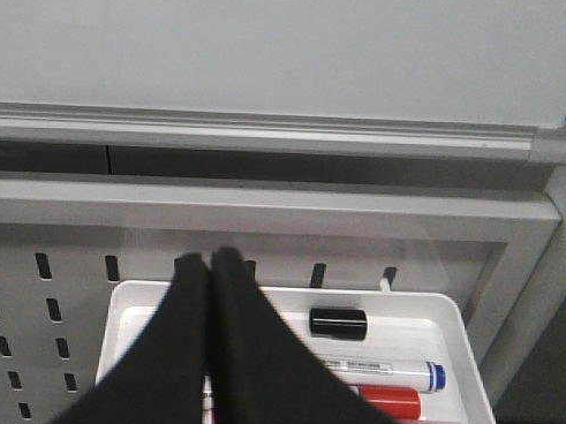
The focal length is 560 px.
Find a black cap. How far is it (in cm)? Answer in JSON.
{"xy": [345, 324], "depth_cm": 33.2}
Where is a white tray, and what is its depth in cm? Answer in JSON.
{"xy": [412, 325], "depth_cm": 33.4}
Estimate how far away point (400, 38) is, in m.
0.231
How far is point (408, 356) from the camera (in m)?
0.320
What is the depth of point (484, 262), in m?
0.323
